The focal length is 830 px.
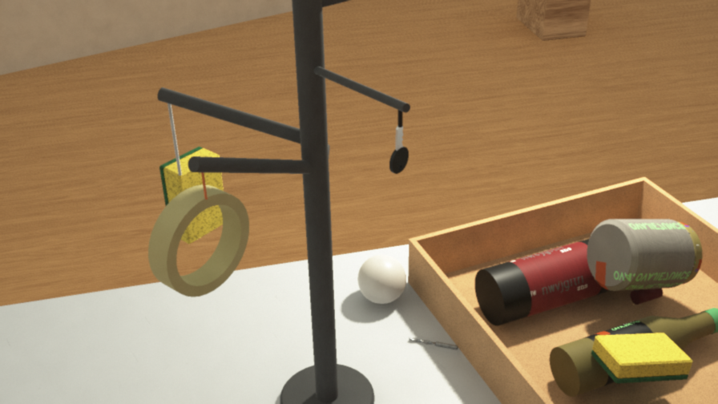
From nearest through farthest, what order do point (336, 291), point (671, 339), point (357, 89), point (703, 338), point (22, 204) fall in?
point (357, 89) < point (671, 339) < point (703, 338) < point (336, 291) < point (22, 204)

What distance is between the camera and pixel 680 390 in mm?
988

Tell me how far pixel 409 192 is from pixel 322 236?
1.719 meters

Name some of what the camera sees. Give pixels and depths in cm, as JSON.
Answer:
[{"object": "bottle", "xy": [535, 284], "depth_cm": 106.0}, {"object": "jar", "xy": [643, 254], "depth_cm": 100.2}, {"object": "sponge", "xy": [641, 357], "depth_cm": 91.3}, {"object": "ball", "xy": [381, 279], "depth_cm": 109.6}]

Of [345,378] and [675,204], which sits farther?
[675,204]

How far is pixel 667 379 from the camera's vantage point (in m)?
0.921

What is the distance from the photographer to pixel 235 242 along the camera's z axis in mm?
760

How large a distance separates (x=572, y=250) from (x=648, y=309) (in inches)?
5.25

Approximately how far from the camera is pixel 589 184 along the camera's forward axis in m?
2.569

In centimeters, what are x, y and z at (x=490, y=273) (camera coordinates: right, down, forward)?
(16.9, 9.2, 106.1)

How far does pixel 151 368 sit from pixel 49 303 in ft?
0.703

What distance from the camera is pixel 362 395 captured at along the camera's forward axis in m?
0.974

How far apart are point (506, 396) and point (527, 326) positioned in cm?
15.0

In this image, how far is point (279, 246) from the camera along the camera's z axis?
231.8 cm

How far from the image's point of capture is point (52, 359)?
1054mm

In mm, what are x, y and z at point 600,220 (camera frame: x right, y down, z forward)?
(368, 27, 1261)

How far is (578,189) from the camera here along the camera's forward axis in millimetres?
2546

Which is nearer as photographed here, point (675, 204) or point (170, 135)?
point (675, 204)
